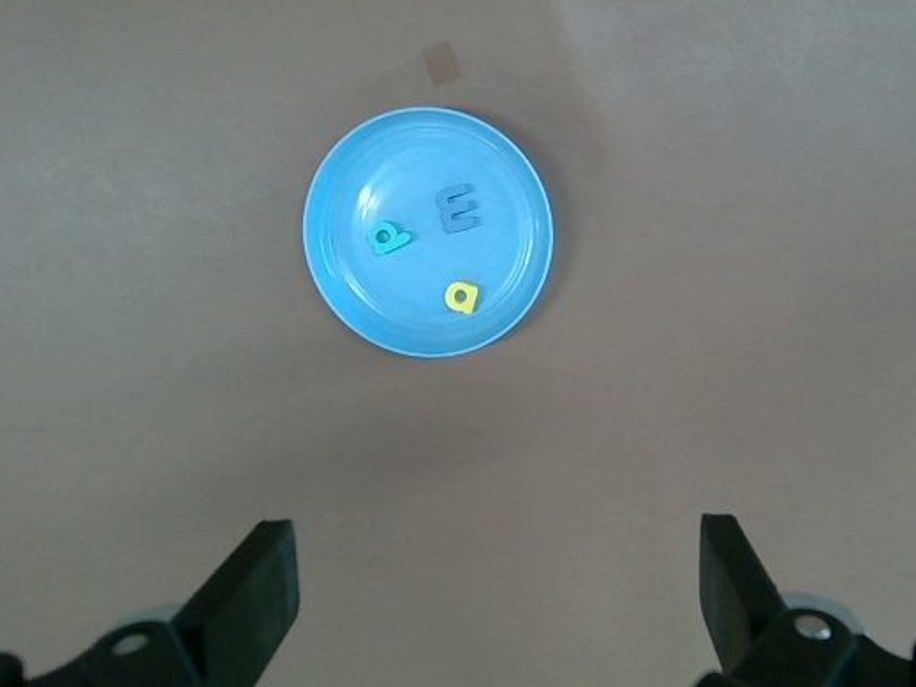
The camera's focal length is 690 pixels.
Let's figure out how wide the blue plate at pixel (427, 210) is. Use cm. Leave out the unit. 19.7
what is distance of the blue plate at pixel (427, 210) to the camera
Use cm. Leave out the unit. 55.3
